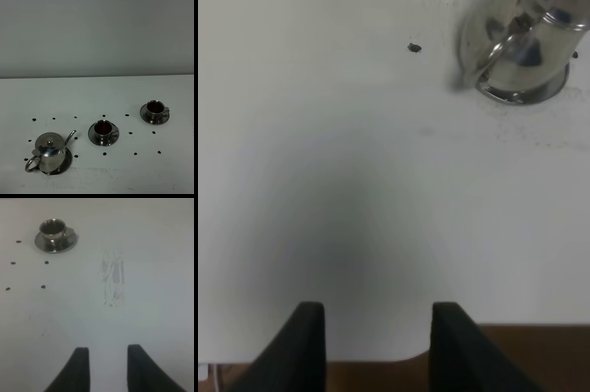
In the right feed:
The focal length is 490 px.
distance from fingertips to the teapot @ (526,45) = 28.4 centimetres
